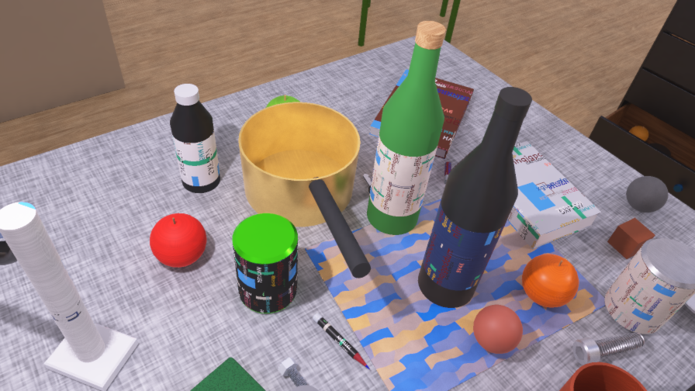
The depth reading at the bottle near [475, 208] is 21.4 in.
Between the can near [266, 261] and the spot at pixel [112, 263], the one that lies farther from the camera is the spot at pixel [112, 263].
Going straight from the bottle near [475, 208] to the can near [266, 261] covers 9.0 in.
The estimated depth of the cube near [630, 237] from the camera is 29.2 in.
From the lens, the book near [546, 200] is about 30.8 in away.
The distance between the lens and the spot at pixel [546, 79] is 91.1 in.
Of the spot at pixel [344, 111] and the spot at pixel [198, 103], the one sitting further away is the spot at pixel [344, 111].
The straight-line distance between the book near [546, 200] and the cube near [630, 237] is 4.8 in.
